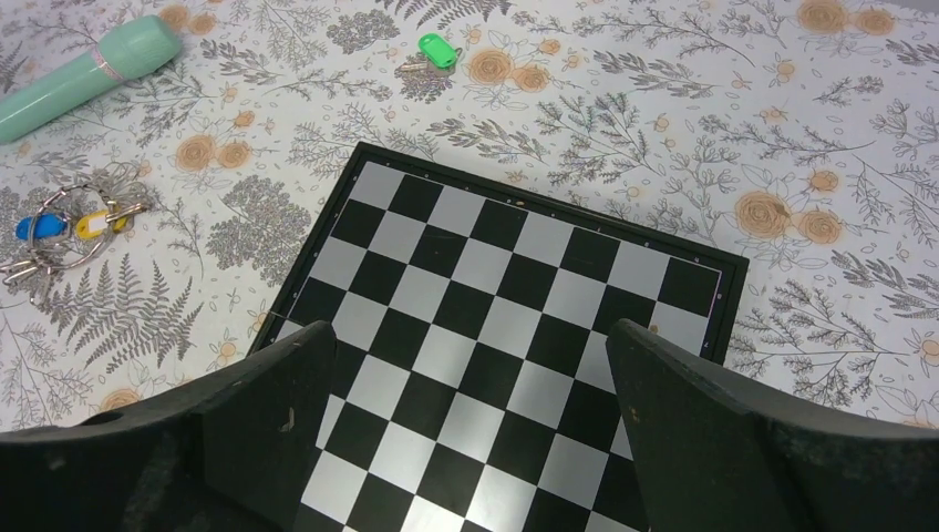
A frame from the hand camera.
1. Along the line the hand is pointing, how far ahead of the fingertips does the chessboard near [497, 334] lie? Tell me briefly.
Still 10.1 cm.
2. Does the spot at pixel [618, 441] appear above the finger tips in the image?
No.
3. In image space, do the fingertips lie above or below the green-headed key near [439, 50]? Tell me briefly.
The fingertips appear below the green-headed key near [439, 50] in the image.
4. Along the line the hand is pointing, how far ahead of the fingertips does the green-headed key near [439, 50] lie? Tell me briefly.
Still 36.1 cm.
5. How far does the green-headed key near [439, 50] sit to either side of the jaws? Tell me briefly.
About 3.2 cm left, I think.
